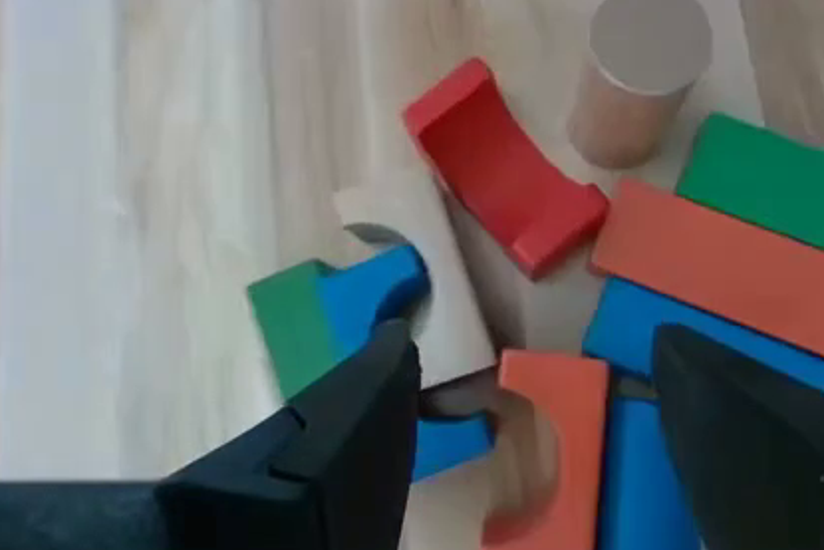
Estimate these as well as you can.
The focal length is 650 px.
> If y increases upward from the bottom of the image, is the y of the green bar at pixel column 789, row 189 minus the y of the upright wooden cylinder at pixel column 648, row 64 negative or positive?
negative
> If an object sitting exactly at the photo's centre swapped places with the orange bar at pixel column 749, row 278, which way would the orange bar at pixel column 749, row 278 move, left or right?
left
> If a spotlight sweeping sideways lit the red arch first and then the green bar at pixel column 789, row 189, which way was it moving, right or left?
right
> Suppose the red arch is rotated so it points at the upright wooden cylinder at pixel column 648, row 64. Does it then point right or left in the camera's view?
right
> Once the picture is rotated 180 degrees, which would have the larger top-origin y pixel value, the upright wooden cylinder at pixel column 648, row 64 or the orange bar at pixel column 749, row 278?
the upright wooden cylinder
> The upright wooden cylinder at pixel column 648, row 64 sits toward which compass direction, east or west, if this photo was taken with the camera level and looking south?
west
